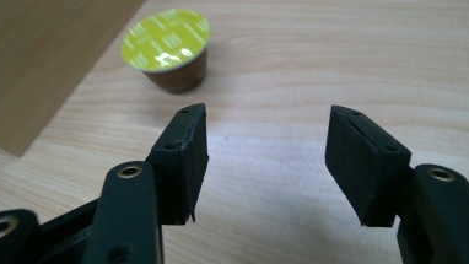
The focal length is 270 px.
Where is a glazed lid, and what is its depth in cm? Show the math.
Pixel: (166, 39)
Edge pixels: (123, 55), (209, 26)
Apparent span = sqrt((209 - 123)^2 + (55 - 26)^2) = 91 px
Actual span: about 5.2 cm
Depth = focal length * actual span / apparent span = 270 * 5.2 / 91 = 15.4 cm
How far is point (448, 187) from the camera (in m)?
0.06
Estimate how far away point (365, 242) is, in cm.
11.6
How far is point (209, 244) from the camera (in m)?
0.12
